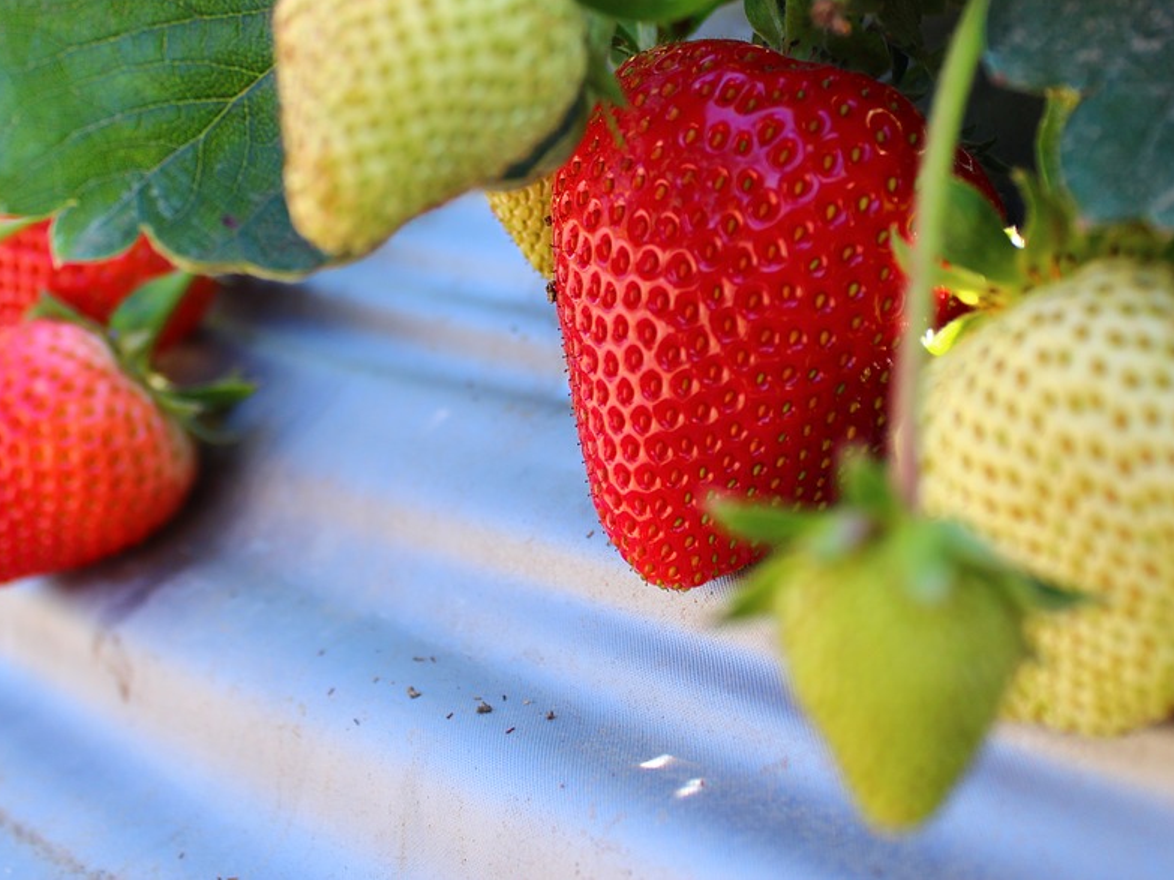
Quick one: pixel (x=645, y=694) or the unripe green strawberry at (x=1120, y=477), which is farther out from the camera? pixel (x=645, y=694)
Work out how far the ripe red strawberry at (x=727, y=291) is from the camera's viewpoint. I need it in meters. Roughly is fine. 0.19 meters
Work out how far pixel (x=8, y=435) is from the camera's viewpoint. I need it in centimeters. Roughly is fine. 27 centimeters
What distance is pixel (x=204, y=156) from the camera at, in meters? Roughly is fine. 0.20 meters
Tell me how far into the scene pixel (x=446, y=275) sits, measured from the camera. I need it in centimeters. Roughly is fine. 29 centimeters
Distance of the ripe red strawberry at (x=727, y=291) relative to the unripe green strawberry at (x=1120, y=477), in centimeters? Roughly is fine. 5 centimeters
